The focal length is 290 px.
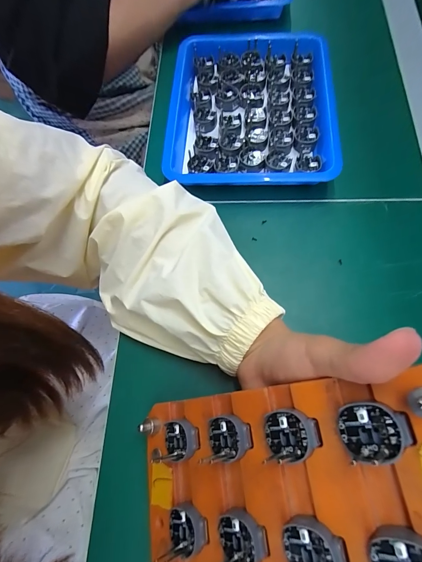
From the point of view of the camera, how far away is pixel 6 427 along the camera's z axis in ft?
0.79

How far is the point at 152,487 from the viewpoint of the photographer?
0.20 metres

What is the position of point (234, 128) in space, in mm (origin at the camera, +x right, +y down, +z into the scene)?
(27, -167, 322)

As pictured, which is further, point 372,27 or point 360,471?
point 372,27

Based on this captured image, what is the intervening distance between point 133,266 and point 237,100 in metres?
0.24

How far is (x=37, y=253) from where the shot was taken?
0.769 feet

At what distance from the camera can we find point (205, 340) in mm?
207

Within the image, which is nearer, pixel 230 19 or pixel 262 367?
pixel 262 367

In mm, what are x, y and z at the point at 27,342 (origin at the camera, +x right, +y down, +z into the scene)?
(-107, 36, 168)

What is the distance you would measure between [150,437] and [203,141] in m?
0.29

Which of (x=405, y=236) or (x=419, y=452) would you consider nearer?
(x=419, y=452)

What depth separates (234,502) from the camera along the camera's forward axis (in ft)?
0.53

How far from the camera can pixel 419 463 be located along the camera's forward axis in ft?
0.37

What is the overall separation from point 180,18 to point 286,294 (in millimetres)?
385

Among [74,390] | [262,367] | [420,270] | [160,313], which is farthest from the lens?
[74,390]

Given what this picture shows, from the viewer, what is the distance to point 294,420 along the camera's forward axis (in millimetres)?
146

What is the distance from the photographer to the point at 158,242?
230 millimetres

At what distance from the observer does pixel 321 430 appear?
140 mm

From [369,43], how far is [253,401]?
0.56 metres

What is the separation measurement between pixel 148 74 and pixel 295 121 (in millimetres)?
399

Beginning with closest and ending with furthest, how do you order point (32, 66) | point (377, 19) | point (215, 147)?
point (215, 147) < point (32, 66) < point (377, 19)

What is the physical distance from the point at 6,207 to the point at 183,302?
0.13m

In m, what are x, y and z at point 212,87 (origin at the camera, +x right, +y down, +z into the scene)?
(0.003, -0.229, 0.352)
